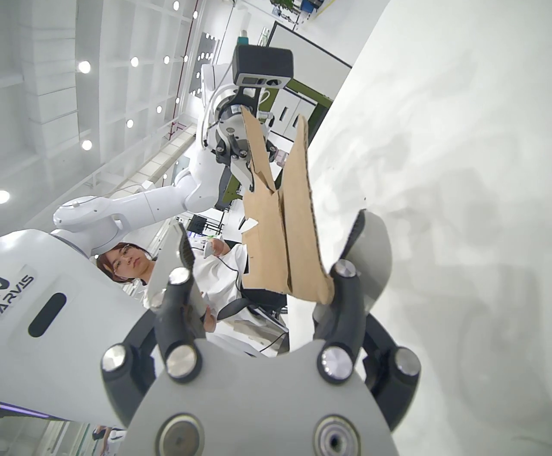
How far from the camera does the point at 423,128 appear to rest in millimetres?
246

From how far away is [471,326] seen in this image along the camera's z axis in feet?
0.465

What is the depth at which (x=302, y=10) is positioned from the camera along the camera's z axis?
265.3 cm

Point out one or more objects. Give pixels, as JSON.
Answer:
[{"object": "carton", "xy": [297, 224]}]

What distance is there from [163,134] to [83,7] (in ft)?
9.562

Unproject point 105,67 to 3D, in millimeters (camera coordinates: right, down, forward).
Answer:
(-3119, -2682, 3486)

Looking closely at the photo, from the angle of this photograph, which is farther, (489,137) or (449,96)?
(449,96)

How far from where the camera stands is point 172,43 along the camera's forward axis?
4580mm

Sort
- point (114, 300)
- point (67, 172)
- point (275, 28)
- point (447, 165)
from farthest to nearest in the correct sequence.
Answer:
point (67, 172) → point (275, 28) → point (114, 300) → point (447, 165)

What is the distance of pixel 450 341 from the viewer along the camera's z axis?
15.1 cm

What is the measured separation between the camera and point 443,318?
16.3 cm

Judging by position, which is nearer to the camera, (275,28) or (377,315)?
(377,315)

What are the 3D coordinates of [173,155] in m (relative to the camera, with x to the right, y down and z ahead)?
(-2.675, -1.551, 5.384)

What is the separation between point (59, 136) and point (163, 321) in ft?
17.209

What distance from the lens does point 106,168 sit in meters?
4.290

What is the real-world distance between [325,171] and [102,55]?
508.6cm

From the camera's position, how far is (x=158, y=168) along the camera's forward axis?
5124 mm

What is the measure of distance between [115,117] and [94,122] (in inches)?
17.94
